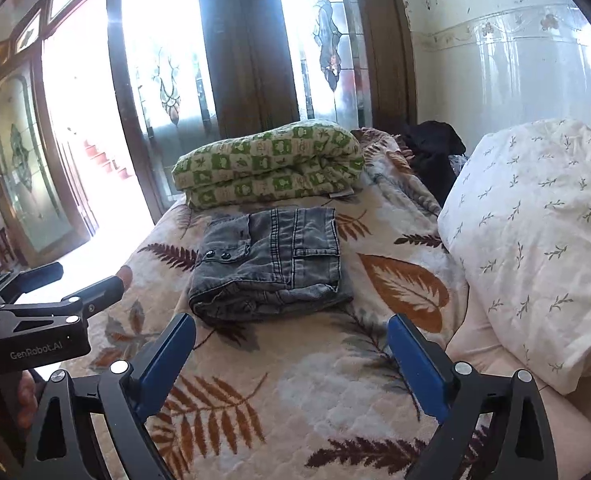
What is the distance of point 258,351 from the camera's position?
0.278m

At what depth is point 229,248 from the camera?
372 millimetres

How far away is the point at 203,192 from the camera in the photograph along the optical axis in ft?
1.860

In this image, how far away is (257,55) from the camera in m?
0.918

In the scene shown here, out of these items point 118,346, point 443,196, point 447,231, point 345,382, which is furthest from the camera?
point 443,196

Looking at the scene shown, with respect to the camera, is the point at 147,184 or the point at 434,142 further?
the point at 147,184

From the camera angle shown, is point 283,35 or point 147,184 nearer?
point 283,35

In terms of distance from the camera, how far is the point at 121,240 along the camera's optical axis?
1502 millimetres

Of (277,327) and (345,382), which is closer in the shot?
(345,382)

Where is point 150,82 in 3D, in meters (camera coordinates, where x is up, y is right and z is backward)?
(0.889, -0.799, -1.016)

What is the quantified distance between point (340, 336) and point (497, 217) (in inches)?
9.48

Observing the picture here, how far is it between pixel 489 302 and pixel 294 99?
112.7 centimetres

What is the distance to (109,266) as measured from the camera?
1255 mm

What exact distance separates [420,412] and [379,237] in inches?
12.15

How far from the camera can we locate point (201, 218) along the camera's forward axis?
0.559 meters

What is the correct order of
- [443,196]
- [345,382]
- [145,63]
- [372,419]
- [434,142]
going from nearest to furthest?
[372,419] < [345,382] < [443,196] < [434,142] < [145,63]

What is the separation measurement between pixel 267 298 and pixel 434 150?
1.642 ft

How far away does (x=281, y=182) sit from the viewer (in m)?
0.576

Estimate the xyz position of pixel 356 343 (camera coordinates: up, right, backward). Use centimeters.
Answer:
(-12.1, 7.3, -27.1)

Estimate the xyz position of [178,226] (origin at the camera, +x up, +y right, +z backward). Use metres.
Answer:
(0.033, -0.275, -0.545)

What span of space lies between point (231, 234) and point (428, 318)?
1.060 feet

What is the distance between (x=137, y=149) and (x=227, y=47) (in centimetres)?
81.3

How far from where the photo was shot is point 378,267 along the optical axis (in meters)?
0.371
